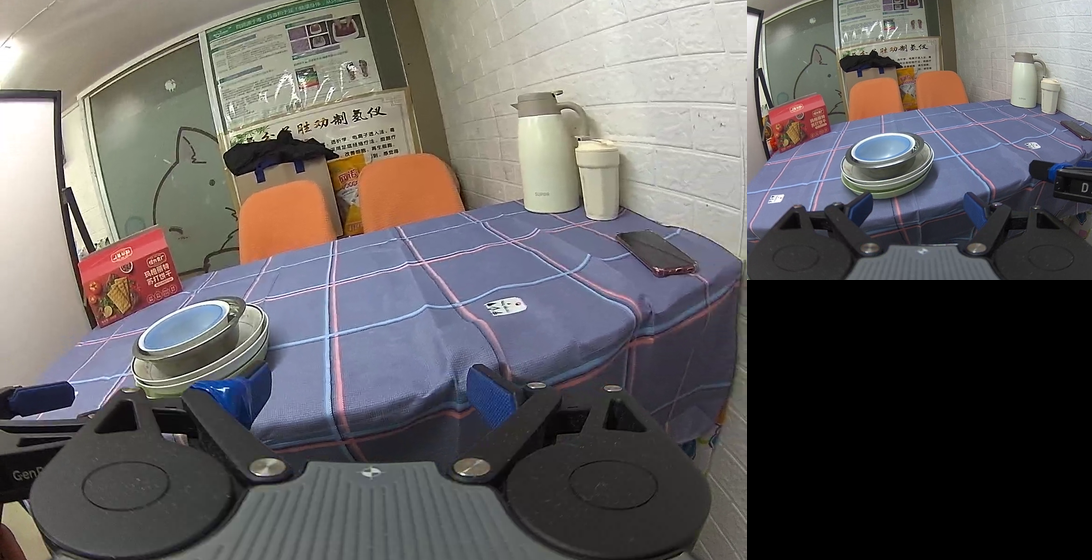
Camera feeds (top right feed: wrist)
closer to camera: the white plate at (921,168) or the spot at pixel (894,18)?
The white plate at (921,168)
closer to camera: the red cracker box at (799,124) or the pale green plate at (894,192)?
The pale green plate
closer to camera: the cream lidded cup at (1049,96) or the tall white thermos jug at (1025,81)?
The cream lidded cup
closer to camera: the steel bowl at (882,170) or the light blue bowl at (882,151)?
The steel bowl
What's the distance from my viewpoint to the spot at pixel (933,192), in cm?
About 28.5 cm
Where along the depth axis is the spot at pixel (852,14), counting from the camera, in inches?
About 49.8 in
